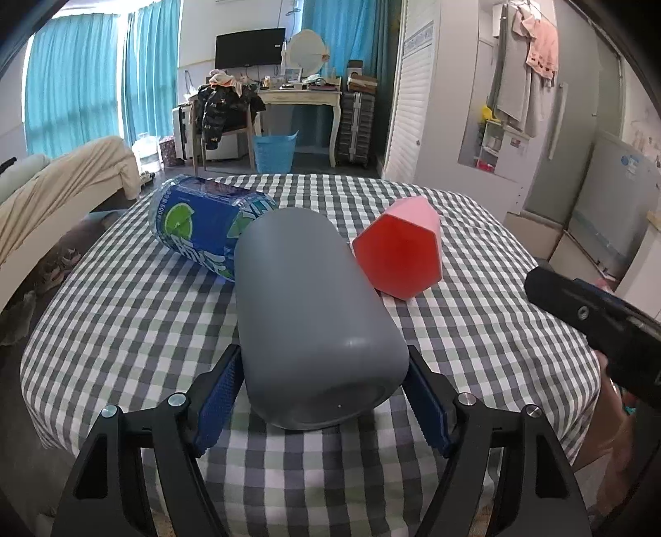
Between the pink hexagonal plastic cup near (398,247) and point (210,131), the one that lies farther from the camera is point (210,131).
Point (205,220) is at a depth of fifteen centimetres.
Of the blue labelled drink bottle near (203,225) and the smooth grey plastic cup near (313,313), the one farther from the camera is the blue labelled drink bottle.
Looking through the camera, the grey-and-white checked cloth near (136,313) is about sixteen centimetres away.
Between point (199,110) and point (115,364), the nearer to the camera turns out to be point (115,364).
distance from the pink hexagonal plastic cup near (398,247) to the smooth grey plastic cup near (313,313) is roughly ten centimetres
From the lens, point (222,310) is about seventeen centimetres away.
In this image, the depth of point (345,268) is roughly eleven centimetres.
